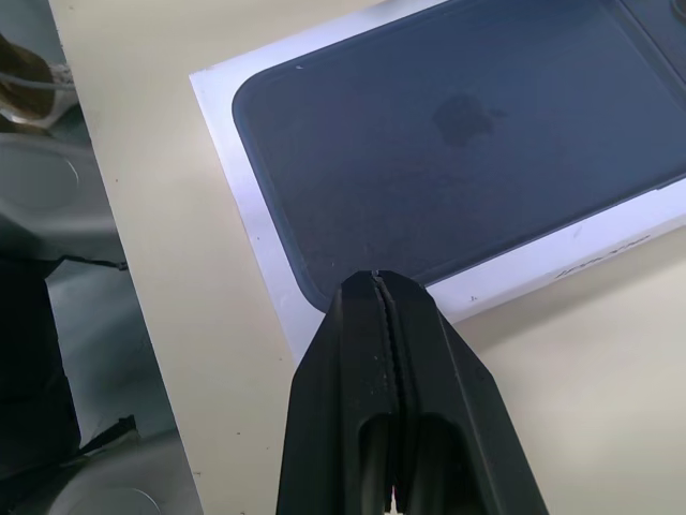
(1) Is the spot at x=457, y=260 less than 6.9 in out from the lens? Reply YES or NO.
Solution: YES.
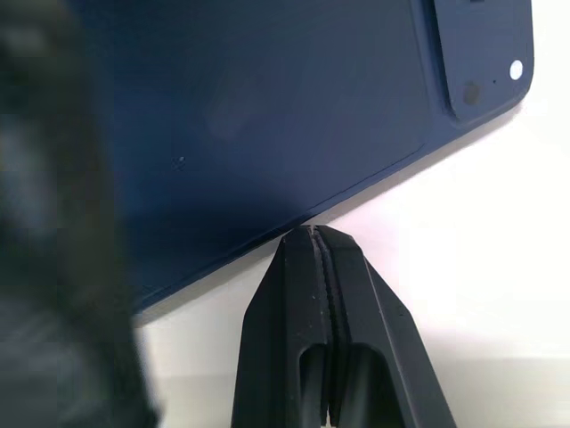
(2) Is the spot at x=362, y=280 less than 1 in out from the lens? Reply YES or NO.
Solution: NO.
